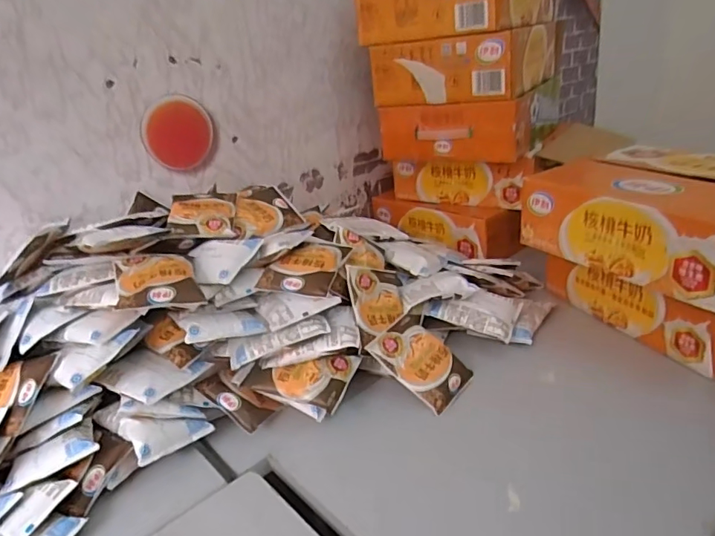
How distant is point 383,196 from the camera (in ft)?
3.896

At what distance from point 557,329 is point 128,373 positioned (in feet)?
2.005

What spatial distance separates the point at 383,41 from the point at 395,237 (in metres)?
0.364

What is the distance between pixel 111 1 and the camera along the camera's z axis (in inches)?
29.17

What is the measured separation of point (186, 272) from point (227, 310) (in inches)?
2.86

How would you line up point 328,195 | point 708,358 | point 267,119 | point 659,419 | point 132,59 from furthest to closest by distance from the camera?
point 328,195 → point 267,119 → point 132,59 → point 708,358 → point 659,419

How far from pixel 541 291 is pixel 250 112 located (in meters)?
0.621

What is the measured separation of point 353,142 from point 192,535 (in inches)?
32.32

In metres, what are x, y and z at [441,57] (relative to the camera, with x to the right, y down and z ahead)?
(0.147, -0.368, 0.894)

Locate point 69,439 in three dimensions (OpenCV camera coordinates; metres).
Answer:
(-0.321, 0.192, 0.570)

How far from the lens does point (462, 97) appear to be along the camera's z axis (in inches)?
35.64

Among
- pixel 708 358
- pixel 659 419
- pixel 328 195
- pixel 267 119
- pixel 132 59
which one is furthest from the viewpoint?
pixel 328 195

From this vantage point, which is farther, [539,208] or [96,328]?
[539,208]

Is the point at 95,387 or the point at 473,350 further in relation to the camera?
the point at 473,350

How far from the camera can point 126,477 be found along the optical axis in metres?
0.591

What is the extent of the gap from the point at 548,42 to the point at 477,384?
720mm

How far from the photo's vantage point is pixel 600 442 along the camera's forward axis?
1.894 ft

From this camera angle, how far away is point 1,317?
24.90 inches

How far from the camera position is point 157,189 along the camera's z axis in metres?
0.859

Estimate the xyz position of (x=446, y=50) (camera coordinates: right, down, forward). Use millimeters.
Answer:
(153, -375, 885)

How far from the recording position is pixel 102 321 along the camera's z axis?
2.086 ft

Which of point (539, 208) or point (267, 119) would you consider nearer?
point (539, 208)

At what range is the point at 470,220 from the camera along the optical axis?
100.2 centimetres
